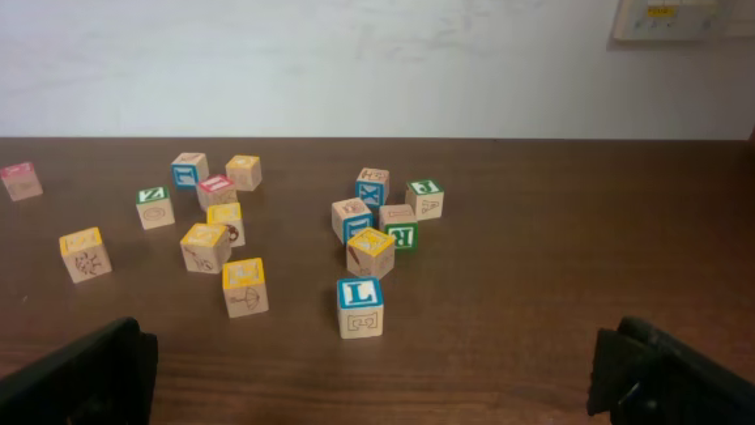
Horizontally speaking, is the yellow block at column 243, row 273 right of the tool tip? Answer yes or no.
No
Distance from the end of the fingers to the cube at column 81, row 246, please.
Measured from the fingertips, the cube at column 81, row 246 is 351mm away.
Along the gripper's forward direction, how far do the fingertips have left to the yellow block at column 243, row 273?
The axial distance from the jaws to the yellow block at column 243, row 273 is 197mm.
